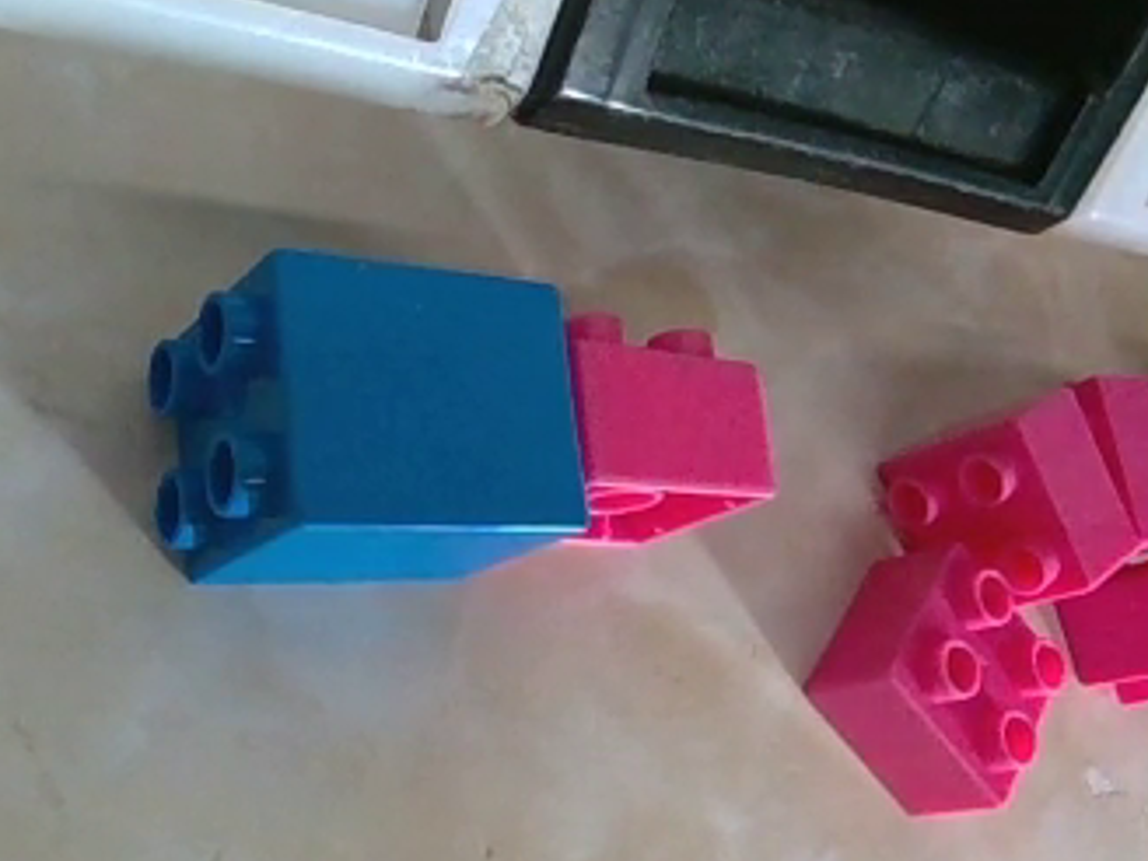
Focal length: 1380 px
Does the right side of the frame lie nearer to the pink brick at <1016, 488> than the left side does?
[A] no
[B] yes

B

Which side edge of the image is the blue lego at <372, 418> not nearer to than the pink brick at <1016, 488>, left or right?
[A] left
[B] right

B

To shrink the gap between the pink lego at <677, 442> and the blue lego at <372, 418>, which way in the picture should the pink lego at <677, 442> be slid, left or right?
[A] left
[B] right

A

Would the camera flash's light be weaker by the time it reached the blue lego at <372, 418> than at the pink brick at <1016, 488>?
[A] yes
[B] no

B

